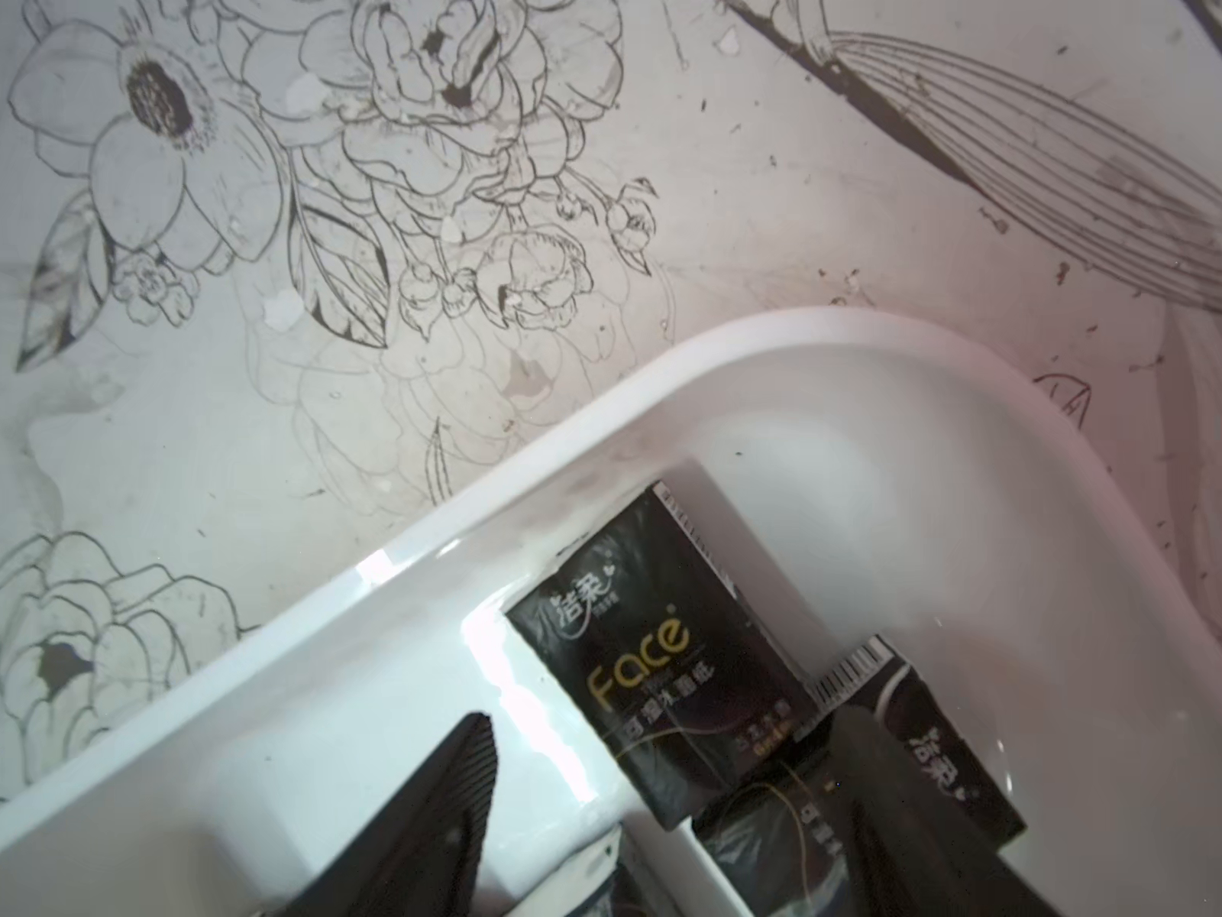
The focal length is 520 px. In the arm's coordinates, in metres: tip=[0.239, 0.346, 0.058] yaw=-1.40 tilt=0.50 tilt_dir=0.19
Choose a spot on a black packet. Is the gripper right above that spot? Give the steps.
Black packet: pixel (638, 625)
Going straight down, the gripper lands at: (668, 685)
Offset right in the picture ≈ -0.008 m
Offset up in the picture ≈ 0.014 m
Picture right, in the arm's axes = (cos(yaw), sin(yaw)) = (cos(-1.40), sin(-1.40)) = (0.170, -0.985)
Picture up, in the arm's axes = (-sin(yaw), cos(yaw)) = (0.985, 0.170)
Move = offset right × picture right + offset up × picture up = -0.008 × (0.170, -0.985) + 0.014 × (0.985, 0.170) = (0.012, 0.010) m
New position = tip + move = (0.239, 0.346) + (0.012, 0.010) = (0.251, 0.356) m
Length of the move = √(0.012² + 0.010²) = 0.016 m
Lined up (within 0.02 m)? 0.016 < 0.02, so yes
